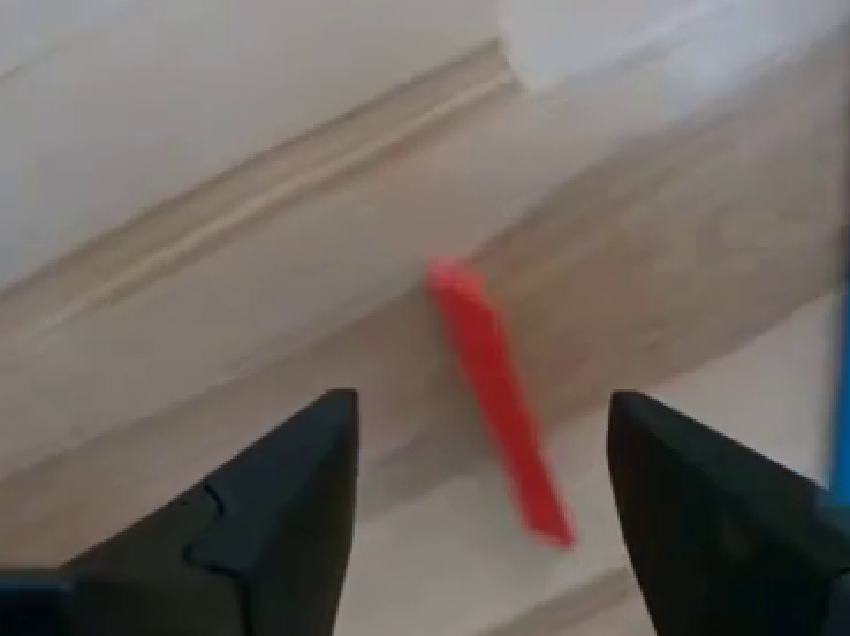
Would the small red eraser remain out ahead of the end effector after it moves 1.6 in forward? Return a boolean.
False
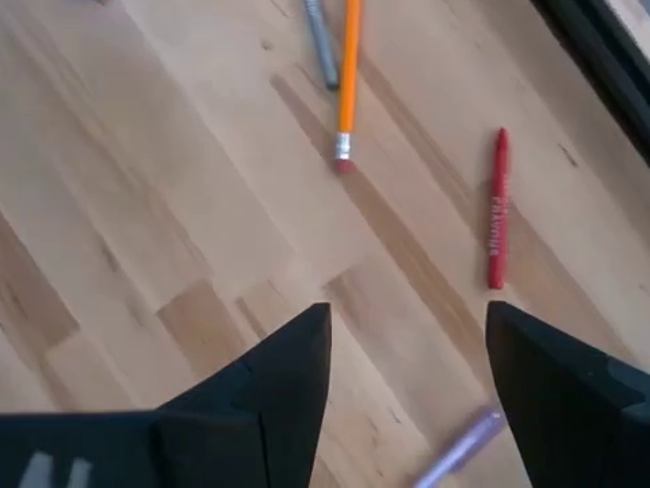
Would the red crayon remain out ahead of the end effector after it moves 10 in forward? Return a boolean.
False
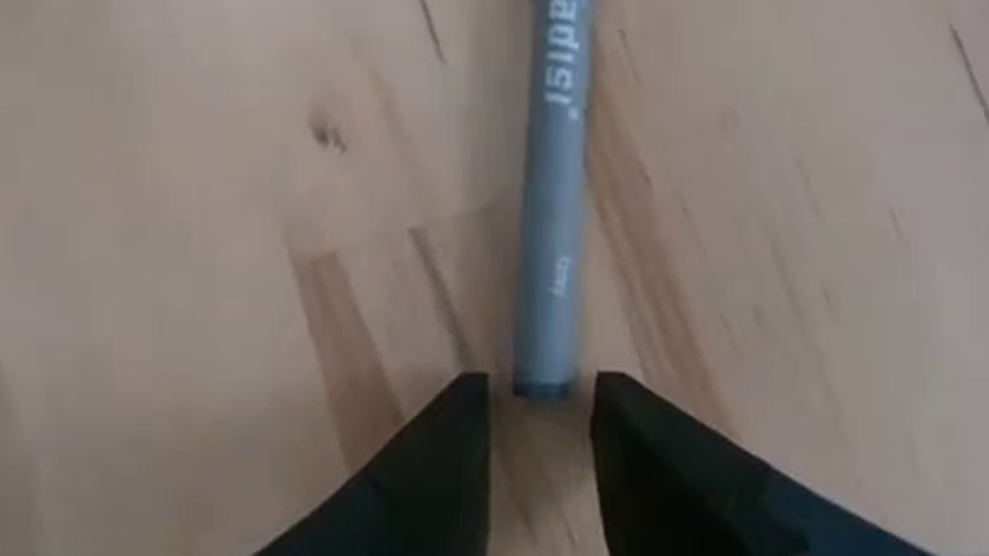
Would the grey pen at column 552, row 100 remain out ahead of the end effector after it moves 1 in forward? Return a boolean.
False
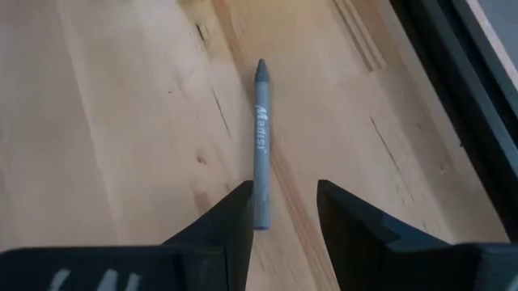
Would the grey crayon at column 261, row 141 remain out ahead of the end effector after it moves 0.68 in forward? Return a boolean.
True
